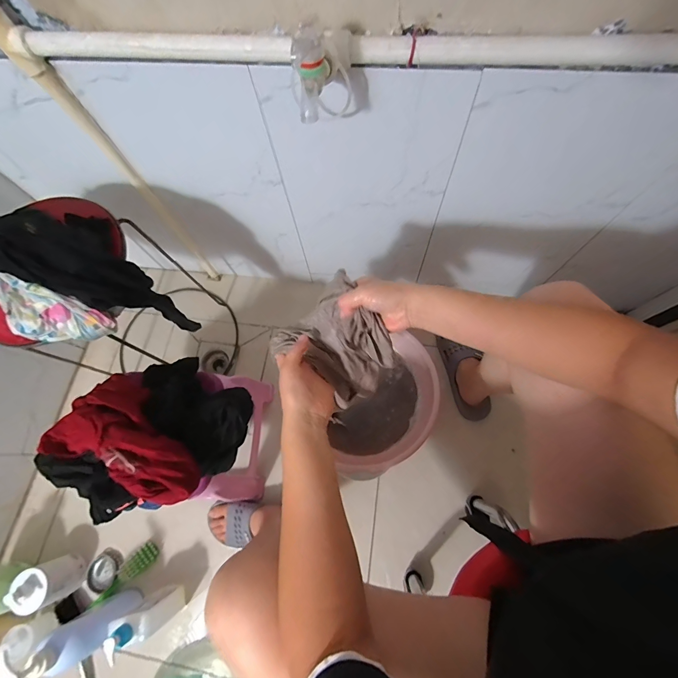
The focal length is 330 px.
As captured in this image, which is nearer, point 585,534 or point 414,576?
point 585,534

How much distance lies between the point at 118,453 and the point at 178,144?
1.760ft

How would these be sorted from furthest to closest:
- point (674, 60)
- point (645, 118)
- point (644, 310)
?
point (644, 310)
point (645, 118)
point (674, 60)

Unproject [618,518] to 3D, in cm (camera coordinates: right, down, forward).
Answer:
(32.2, 20.7, 38.0)

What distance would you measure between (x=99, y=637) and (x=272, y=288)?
0.893m

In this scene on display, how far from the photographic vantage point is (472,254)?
0.786 meters

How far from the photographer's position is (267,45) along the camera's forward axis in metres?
0.402

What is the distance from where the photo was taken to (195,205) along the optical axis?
75.6 centimetres

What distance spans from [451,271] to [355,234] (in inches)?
11.02

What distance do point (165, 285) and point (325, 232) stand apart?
60.4 centimetres

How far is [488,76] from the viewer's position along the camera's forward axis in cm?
40.6

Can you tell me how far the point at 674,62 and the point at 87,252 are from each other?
0.787 m

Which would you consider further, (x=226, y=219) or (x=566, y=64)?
(x=226, y=219)

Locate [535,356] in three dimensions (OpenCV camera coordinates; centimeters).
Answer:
(21.8, 2.0, 36.6)

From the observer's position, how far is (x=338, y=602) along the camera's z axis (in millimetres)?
303

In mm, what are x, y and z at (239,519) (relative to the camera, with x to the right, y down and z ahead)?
(-231, 419, 768)

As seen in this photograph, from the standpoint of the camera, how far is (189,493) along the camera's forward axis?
450 millimetres

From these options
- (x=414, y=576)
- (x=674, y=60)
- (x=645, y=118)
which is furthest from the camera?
(x=414, y=576)

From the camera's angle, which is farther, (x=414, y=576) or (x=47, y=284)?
(x=414, y=576)

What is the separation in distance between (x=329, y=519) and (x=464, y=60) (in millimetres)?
544

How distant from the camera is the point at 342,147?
537mm

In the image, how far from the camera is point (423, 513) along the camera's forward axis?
820 millimetres

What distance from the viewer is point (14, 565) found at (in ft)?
2.683
